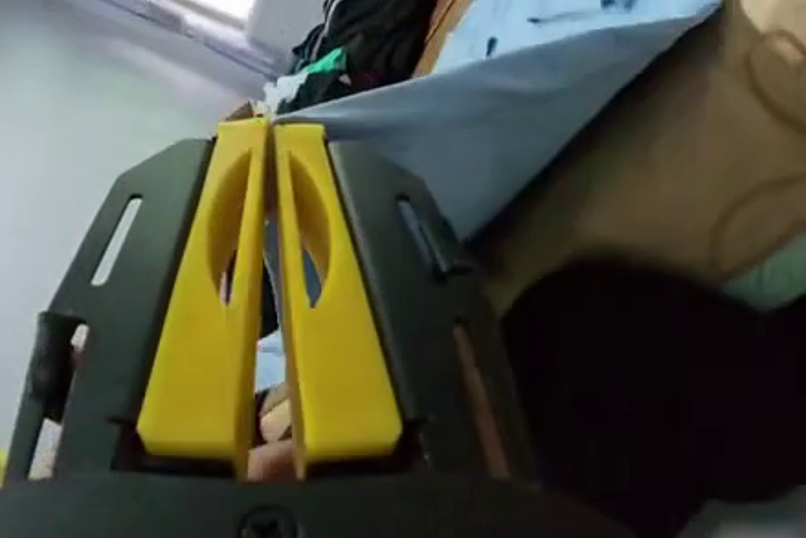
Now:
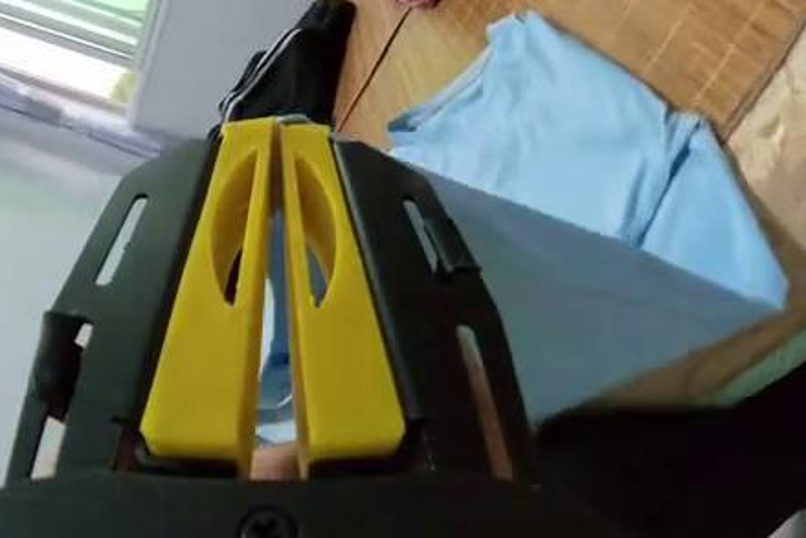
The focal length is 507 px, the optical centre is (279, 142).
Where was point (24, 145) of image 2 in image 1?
[145, 49]
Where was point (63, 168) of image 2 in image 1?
[177, 72]
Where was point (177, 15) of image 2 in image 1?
out of view
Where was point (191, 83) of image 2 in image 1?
[311, 2]
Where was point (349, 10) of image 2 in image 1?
out of view
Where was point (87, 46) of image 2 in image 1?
out of view
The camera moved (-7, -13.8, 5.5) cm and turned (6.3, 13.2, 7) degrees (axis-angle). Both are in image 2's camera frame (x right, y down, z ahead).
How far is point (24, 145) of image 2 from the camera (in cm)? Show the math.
Same point in image 1: (145, 49)
Lens distortion: too large to triangulate
Depth ≈ 316.2 cm
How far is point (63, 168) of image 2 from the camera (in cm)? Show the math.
Same point in image 1: (177, 72)
Lens distortion: too large to triangulate
Depth ≈ 316.2 cm
